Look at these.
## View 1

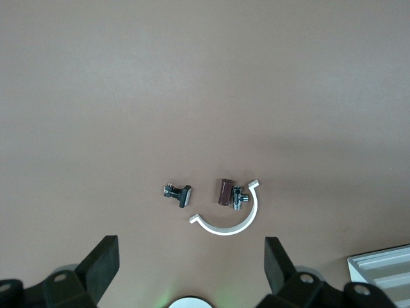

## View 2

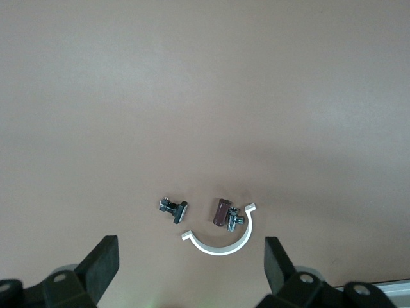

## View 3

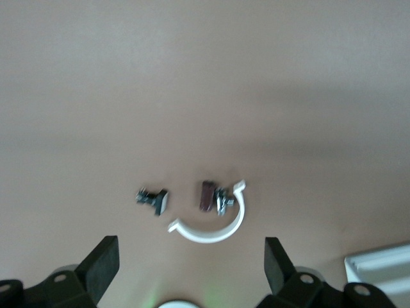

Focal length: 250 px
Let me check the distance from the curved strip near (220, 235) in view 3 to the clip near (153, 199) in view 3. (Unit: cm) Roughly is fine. Around 17 cm.
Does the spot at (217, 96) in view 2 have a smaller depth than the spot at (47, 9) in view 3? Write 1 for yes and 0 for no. 0
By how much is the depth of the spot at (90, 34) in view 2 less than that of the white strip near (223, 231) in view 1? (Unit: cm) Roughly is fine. 9 cm.
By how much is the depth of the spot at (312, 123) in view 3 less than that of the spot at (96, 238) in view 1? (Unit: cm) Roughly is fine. 18 cm.
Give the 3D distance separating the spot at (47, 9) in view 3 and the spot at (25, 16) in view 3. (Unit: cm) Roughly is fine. Around 4 cm.
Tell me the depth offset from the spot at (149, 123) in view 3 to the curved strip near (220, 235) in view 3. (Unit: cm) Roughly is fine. Around 7 cm.
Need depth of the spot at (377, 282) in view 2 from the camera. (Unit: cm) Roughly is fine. Around 66 cm.
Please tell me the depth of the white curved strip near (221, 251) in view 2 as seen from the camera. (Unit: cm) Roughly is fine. Around 64 cm.
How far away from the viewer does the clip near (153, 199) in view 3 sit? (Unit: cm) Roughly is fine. Around 53 cm.
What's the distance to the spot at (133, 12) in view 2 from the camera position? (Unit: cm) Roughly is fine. Around 54 cm.
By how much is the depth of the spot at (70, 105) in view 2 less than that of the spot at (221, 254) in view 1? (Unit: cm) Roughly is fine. 9 cm.
